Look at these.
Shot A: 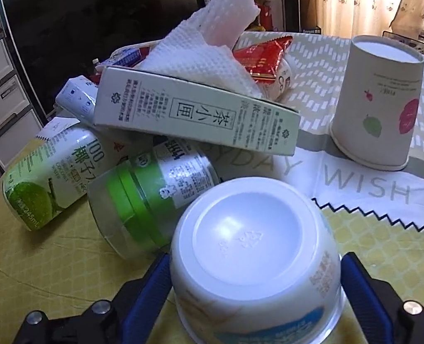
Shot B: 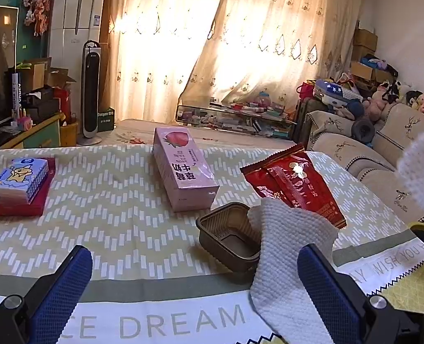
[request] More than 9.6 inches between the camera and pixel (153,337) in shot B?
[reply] no
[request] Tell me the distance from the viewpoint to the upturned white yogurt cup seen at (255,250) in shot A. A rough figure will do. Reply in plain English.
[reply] 3 inches, roughly.
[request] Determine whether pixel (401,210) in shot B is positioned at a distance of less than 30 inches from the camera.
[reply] no
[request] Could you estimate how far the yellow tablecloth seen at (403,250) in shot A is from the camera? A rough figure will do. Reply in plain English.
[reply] It's roughly 4 inches from the lens.
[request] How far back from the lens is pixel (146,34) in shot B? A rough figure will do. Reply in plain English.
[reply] 93 inches from the camera.
